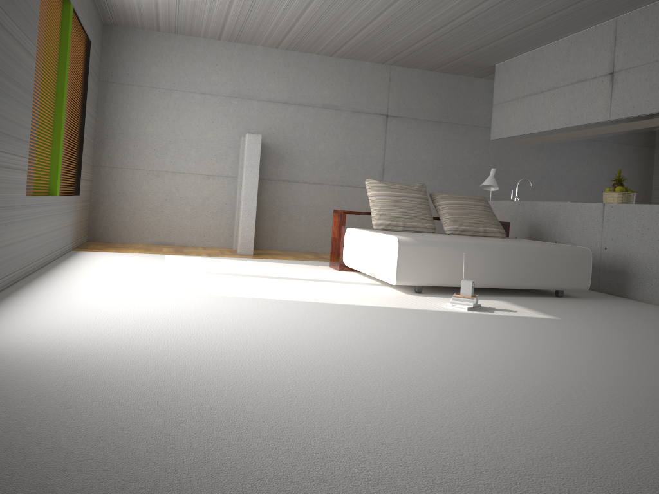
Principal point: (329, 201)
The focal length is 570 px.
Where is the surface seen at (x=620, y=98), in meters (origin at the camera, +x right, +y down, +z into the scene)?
(3.26, -1.16, 6.36)

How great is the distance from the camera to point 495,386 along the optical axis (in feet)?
8.43

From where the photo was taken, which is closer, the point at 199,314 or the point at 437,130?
the point at 199,314

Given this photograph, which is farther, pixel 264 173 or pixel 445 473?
pixel 264 173

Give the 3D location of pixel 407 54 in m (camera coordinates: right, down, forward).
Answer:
(1.19, -2.24, 8.66)

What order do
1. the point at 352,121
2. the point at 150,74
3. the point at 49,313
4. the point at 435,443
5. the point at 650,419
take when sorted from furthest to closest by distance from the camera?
1. the point at 352,121
2. the point at 150,74
3. the point at 49,313
4. the point at 650,419
5. the point at 435,443

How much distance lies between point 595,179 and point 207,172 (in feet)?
23.1

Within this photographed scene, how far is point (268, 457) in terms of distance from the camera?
1.70 metres

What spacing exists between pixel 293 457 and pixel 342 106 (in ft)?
25.7

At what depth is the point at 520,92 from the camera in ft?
26.9

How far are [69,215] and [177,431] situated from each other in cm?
529

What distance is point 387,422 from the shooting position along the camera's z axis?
204 cm

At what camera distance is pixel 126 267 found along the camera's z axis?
570 centimetres

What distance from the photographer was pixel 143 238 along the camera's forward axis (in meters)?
8.37

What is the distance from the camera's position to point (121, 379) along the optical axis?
7.58 feet

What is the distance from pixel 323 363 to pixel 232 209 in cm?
618

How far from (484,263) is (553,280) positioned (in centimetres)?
78

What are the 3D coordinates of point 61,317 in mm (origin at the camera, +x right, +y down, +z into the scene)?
(-1563, 676, 3318)

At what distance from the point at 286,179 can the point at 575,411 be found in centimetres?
695

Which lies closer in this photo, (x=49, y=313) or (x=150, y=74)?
(x=49, y=313)

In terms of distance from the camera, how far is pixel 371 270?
226 inches

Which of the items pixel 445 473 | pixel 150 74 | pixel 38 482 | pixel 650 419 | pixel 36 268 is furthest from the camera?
pixel 150 74

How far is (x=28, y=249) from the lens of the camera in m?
4.66
